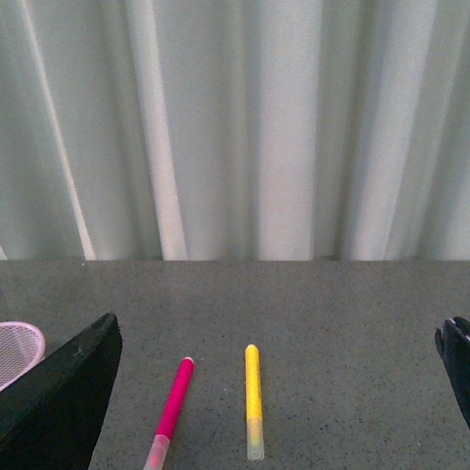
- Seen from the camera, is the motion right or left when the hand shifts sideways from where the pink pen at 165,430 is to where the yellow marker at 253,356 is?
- right
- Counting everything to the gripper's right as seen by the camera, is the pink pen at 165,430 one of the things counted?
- no
